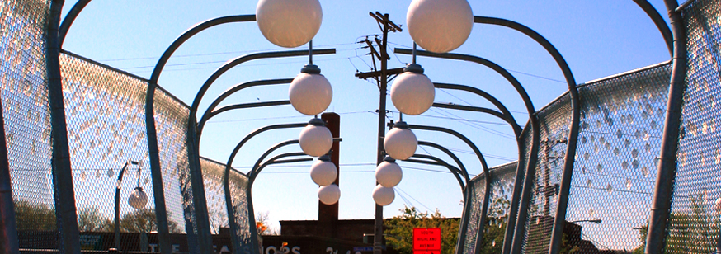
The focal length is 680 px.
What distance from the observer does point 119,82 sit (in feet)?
26.1

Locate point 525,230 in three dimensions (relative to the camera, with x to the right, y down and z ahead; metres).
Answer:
(2.51, 1.57, 10.34)

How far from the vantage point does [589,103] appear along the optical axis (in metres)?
7.81

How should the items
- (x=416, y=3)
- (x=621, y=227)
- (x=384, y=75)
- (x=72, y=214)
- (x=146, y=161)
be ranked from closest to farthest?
1. (x=416, y=3)
2. (x=72, y=214)
3. (x=621, y=227)
4. (x=146, y=161)
5. (x=384, y=75)

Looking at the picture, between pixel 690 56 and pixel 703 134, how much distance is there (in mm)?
638

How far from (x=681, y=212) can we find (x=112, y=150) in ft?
19.1

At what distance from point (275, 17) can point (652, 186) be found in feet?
13.3

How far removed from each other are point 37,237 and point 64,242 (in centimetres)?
23

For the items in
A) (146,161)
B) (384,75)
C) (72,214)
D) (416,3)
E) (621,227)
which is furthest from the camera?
(384,75)

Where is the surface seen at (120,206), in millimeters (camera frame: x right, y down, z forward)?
(-2729, 903, 7679)

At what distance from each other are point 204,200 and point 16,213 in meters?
5.67

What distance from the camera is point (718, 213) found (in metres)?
5.31

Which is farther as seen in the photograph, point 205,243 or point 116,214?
point 205,243

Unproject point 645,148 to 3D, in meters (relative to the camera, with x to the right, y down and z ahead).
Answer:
(2.75, 0.20, 6.60)

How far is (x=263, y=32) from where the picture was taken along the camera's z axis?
4566 millimetres

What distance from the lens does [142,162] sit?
859 centimetres

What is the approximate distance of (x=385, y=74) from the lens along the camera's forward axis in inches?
585

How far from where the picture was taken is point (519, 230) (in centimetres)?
1010

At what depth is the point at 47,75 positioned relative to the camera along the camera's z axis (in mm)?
5820

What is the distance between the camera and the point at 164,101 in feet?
30.7

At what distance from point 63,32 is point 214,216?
821 centimetres

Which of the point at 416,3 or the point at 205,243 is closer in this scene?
the point at 416,3

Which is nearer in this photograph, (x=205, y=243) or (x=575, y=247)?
(x=575, y=247)
